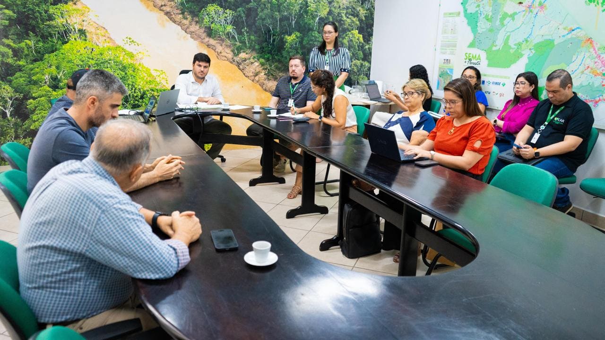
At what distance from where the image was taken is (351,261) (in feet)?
9.87

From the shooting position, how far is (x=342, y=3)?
644 centimetres

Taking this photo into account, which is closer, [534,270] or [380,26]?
[534,270]

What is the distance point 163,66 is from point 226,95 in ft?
3.06

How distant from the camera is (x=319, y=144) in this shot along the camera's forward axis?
10.5 ft

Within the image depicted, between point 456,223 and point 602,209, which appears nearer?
point 456,223

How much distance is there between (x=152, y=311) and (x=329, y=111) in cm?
331

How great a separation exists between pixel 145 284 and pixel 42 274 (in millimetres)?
332

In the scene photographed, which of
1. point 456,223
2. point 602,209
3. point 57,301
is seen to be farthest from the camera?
point 602,209

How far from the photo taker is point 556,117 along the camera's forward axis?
3.59m

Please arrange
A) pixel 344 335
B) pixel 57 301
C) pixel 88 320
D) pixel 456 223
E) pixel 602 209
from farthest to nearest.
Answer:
pixel 602 209 → pixel 88 320 → pixel 456 223 → pixel 57 301 → pixel 344 335

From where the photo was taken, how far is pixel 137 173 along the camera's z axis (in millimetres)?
1452

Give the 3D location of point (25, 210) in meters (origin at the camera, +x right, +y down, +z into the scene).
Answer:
(-0.90, 0.13, 1.40)

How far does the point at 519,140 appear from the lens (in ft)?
12.6

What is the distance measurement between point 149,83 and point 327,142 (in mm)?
3443

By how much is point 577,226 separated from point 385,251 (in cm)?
153

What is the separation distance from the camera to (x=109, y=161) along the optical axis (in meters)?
1.36

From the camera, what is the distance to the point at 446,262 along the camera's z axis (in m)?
2.84

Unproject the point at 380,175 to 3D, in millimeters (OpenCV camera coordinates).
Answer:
(434, 33, 2406)

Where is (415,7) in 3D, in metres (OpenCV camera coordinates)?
(1.49, -2.14, 5.66)

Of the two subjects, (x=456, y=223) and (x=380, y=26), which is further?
(x=380, y=26)

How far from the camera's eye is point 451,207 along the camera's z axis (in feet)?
6.36

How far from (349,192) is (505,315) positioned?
1.83 metres
